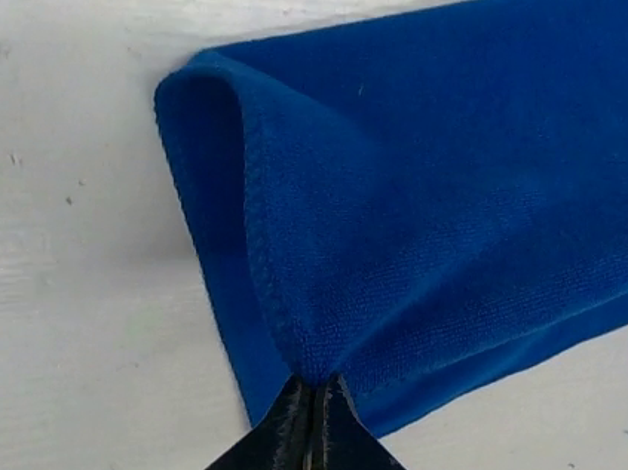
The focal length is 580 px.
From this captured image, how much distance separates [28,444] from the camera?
7.99 inches

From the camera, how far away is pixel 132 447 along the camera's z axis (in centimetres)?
21.6

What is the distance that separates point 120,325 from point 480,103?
5.85 inches

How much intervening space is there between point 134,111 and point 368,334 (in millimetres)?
99

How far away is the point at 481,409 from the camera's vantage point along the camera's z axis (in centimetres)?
26.6

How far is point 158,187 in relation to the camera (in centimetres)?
19.3

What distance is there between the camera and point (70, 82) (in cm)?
17.7

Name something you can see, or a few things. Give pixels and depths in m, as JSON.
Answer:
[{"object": "blue towel", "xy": [505, 175], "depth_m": 0.203}]

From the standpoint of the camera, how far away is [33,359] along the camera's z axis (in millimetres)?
195

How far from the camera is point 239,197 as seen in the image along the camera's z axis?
0.195 metres

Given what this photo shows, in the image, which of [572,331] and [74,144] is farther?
[572,331]

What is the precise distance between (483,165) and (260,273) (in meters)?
0.096

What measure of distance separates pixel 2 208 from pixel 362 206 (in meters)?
0.109

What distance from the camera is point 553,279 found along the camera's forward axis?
0.189m

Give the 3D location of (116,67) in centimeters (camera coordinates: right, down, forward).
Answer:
(-5.8, -4.9, 18.0)

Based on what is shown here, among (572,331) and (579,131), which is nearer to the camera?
(579,131)

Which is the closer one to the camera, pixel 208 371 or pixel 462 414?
pixel 208 371

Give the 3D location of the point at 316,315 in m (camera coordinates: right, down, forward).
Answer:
(0.001, 0.021, 0.147)
